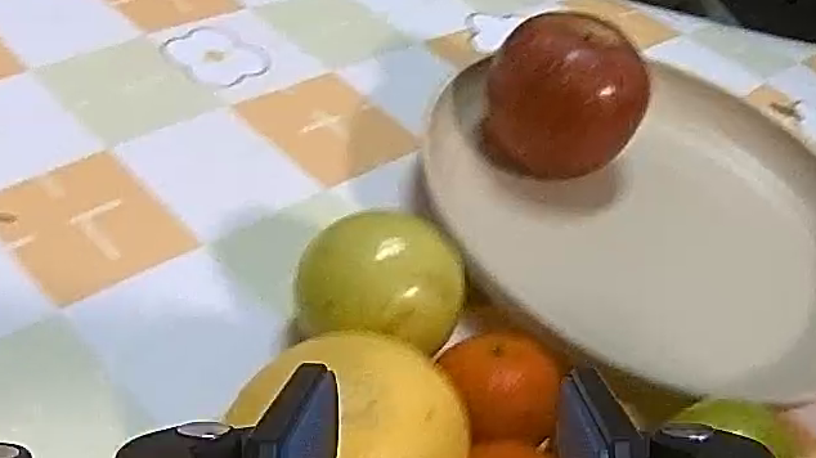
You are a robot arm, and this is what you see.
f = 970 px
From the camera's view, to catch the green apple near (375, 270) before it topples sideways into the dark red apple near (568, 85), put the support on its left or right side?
right

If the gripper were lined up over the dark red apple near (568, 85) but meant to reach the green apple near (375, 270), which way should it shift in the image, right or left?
left

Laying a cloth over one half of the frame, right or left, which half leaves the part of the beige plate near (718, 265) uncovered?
left

